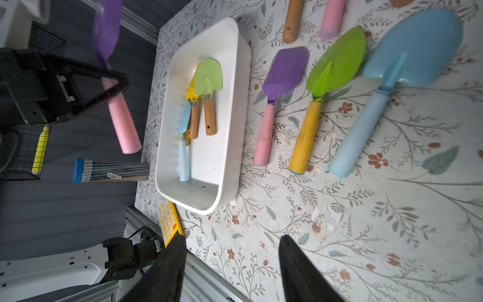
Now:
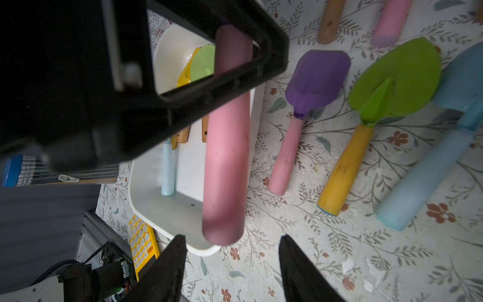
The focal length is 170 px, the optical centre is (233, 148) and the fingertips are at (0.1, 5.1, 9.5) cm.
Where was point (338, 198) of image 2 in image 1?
[300, 159]
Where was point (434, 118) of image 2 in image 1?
[370, 87]
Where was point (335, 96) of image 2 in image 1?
[298, 82]
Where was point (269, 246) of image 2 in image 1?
[259, 209]
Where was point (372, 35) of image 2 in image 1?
[321, 30]
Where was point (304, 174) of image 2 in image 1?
[281, 148]
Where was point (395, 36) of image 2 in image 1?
[334, 28]
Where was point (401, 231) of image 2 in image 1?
[345, 177]
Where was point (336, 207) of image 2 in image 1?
[300, 167]
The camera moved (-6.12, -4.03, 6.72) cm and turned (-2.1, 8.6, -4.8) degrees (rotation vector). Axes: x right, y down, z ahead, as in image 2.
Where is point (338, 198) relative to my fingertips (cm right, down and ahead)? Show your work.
Same point in image 1: (300, 159)
Lens distortion: small
Without the rotation = (300, 159) rotated by (2.1, -8.6, 4.8) degrees = (271, 157)
Shift in x = 271 − 338 = -67 px
Pixels from centre = 271 − 233 = 38 px
Depth = (focal length × move right − pixels from centre × move ahead) ÷ shift = (170 × (-6.12) − 38 × 6.72) ÷ (-67) = (-1040.4 − 255.36) ÷ (-67) = -1295.76 ÷ (-67) = 19.3 cm
Right of the camera ≈ 11.9 cm
Down from the camera ≈ 5.3 cm
From the fingertips = (right, down, depth) − fingertips = (11.9, 5.3, 19.3) − (0.1, 5.1, 9.5) = (11.8, 0.2, 9.8) cm
Between the fingers? no
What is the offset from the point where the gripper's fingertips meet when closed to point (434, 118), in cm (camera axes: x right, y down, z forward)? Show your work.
Same point in image 1: (370, 87)
Lens distortion: small
Without the rotation = (370, 87) rotated by (2.1, -8.6, 4.8) degrees = (338, 96)
Shift in x = 338 − 434 = -96 px
Pixels from centre = 338 − 233 = 105 px
Depth = (focal length × move right − pixels from centre × move ahead) ÷ shift = (170 × (-6.12) − 105 × 6.72) ÷ (-96) = (-1040.4 − 705.6) ÷ (-96) = -1746 ÷ (-96) = 18.2 cm
Right of the camera ≈ 21.6 cm
Down from the camera ≈ -3.0 cm
From the fingertips = (right, down, depth) − fingertips = (21.6, -3.0, 18.2) − (0.1, 5.1, 9.5) = (21.5, -8.1, 8.7) cm
Between the fingers? no
